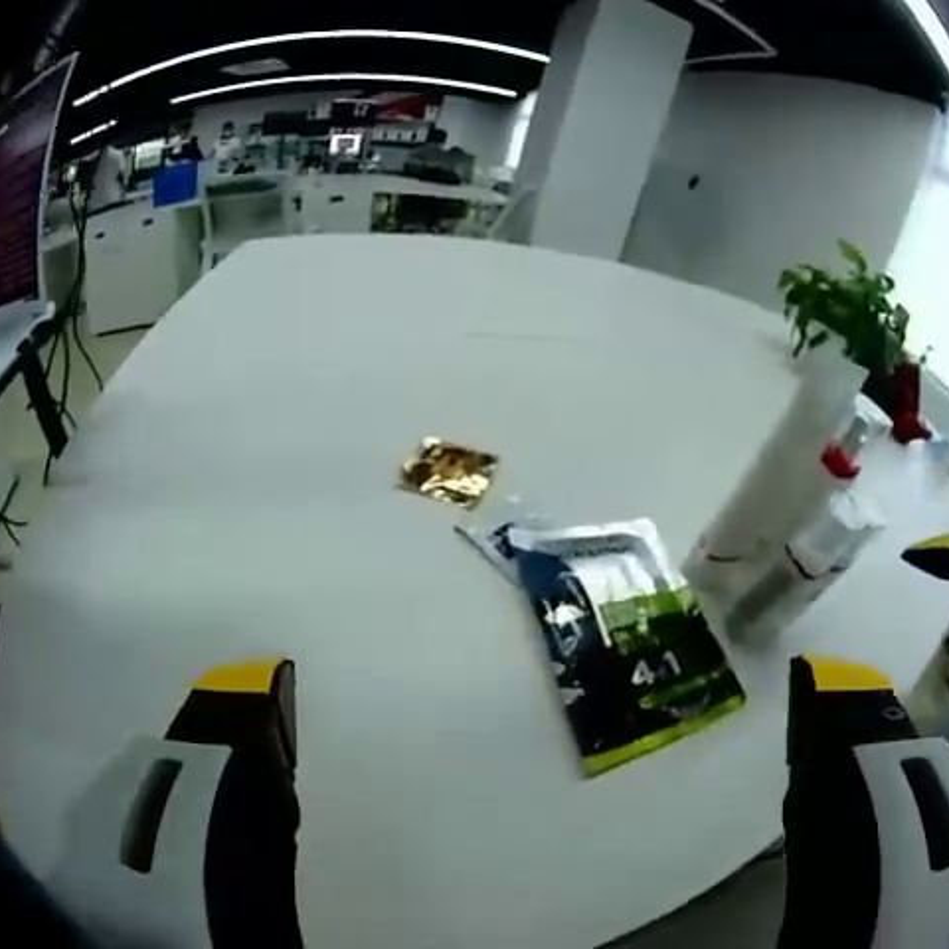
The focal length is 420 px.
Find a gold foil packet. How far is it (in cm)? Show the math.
Location: (447, 473)
Opposite edges: (408, 460), (490, 484)
Size in pixels = sqrt((490 - 408)**2 + (484 - 460)**2) = 85 px
Actual size ~ 6.6 cm
Depth = focal length * actual size / size in pixels = 420 * 6.6 / 85 = 32.6 cm
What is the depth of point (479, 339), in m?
0.499
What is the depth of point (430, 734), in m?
0.174
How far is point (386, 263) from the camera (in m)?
0.670
